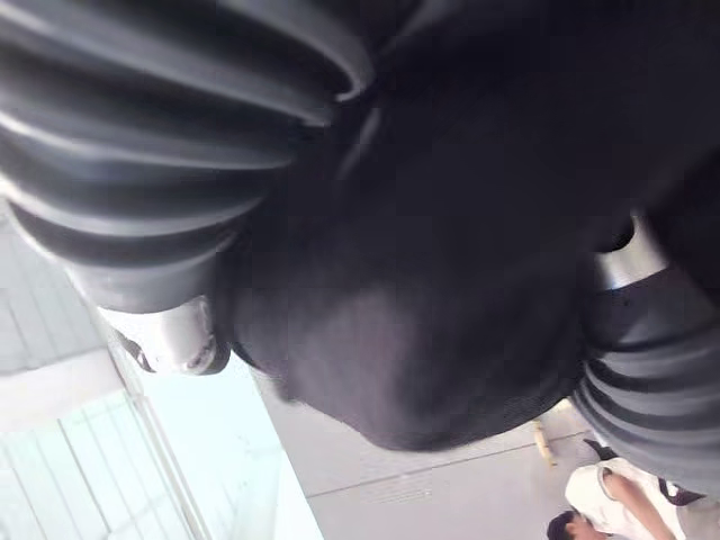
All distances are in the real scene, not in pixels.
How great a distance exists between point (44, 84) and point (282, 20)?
3.3cm

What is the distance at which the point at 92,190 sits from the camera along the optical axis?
0.063 m

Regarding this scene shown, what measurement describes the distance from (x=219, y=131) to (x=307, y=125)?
0.021 m

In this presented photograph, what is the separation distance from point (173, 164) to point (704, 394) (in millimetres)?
137

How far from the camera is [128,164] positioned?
0.218 ft

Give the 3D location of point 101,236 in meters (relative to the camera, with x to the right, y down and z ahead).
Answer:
(-0.056, -0.010, 0.076)

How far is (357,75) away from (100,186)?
0.054 m

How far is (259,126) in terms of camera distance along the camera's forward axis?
6.8cm

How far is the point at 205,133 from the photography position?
0.062 m

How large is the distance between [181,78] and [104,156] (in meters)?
0.019

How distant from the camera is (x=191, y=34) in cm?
4.7

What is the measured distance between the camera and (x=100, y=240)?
0.253ft

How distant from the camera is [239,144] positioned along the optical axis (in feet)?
0.221

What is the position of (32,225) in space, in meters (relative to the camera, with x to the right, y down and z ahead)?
(-0.071, -0.013, 0.075)

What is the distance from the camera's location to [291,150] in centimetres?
7.7

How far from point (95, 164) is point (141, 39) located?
23 mm

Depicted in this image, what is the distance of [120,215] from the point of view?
0.071 m

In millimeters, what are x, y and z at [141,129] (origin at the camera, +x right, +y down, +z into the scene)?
(-35, -25, 56)
